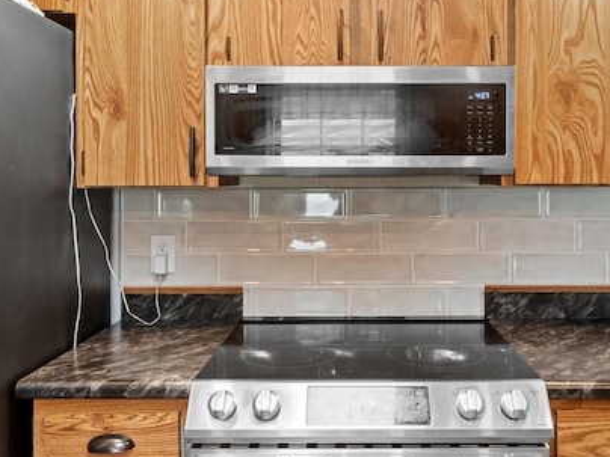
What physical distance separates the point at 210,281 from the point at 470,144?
974mm

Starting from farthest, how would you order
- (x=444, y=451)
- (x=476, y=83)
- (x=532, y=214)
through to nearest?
(x=532, y=214) → (x=476, y=83) → (x=444, y=451)

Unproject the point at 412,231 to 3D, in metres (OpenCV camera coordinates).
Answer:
(0.36, 0.01, 2.22)

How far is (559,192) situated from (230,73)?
113cm

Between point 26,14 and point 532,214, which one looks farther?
point 532,214

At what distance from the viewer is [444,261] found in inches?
87.3

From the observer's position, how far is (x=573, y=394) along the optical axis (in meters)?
1.51

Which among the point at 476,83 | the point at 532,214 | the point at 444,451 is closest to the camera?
the point at 444,451

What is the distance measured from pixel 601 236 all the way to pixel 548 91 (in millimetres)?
601

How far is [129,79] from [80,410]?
897mm

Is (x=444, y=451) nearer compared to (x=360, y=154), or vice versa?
(x=444, y=451)

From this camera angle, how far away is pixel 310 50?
6.21 ft

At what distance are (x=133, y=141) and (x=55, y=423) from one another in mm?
768

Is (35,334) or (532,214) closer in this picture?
(35,334)

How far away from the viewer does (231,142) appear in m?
1.89

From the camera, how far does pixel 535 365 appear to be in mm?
1650

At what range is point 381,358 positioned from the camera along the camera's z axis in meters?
1.80

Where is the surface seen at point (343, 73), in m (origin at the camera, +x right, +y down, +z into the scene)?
(0.11, -0.43, 1.85)

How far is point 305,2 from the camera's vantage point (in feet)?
6.19

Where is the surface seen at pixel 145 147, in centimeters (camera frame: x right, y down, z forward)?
(-45, -23, 195)

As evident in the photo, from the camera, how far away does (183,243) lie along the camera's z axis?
2.28 m

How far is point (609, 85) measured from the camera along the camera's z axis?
1.82 meters

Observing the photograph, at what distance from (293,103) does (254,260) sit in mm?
617
